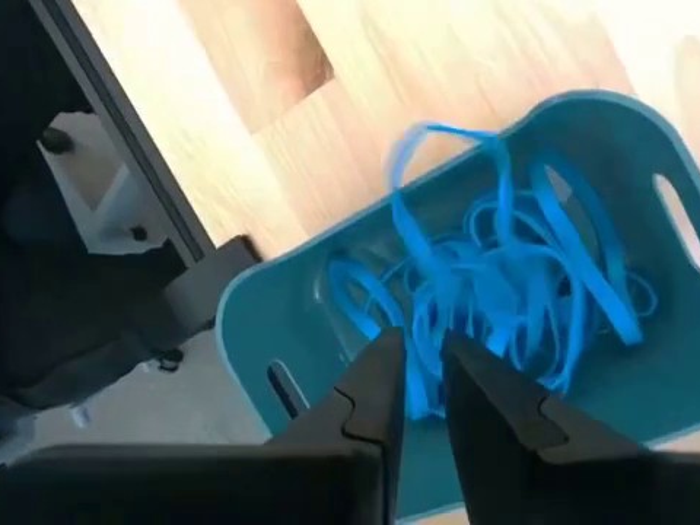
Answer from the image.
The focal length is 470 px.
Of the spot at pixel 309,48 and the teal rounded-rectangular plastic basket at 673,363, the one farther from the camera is the spot at pixel 309,48.
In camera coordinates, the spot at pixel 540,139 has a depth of 160 mm.
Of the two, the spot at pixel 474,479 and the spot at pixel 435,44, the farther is the spot at pixel 435,44.
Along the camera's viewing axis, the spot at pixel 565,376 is 167 mm out.
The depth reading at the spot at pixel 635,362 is 160 mm.
